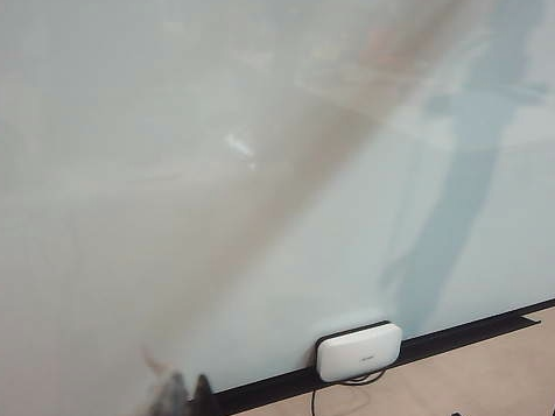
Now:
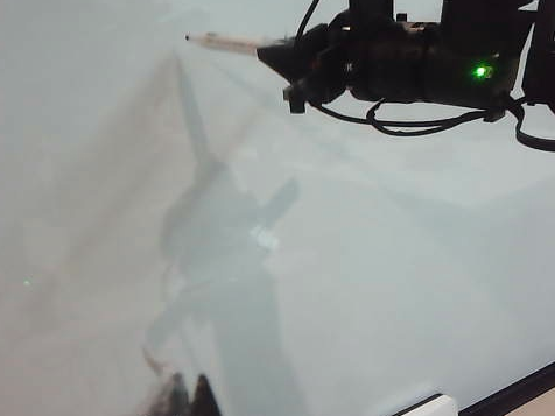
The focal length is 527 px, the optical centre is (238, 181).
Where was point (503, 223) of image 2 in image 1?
[491, 171]
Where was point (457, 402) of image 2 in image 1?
[402, 332]
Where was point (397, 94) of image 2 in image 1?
moved
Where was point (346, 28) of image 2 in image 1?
moved
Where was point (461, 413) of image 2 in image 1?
[403, 342]
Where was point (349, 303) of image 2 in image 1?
[322, 221]
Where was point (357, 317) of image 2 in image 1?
[327, 236]
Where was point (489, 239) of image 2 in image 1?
[473, 184]
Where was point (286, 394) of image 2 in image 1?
[242, 296]
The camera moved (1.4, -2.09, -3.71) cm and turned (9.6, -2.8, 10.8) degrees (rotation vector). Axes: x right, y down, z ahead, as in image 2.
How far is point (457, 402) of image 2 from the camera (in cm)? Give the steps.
In image 1: (402, 332)
Lens distortion: small
With the camera's turn undone = (402, 332) rotated by (-9.6, 2.8, -10.8) degrees = (478, 397)
Shift in x = 478 - 457 = 21 px
Pixels from centre = 478 - 238 = 240 px
Depth = (focal length × move right - pixels from centre × move ahead) / shift = (527 × 1.4 - 240 × (-3.71)) / 21 = (737.8 - (-890.4)) / 21 = 1628.2 / 21 = 77.5 cm
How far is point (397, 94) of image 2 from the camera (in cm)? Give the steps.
In image 1: it moved, so can't triangulate
Depth ≈ 38.8 cm
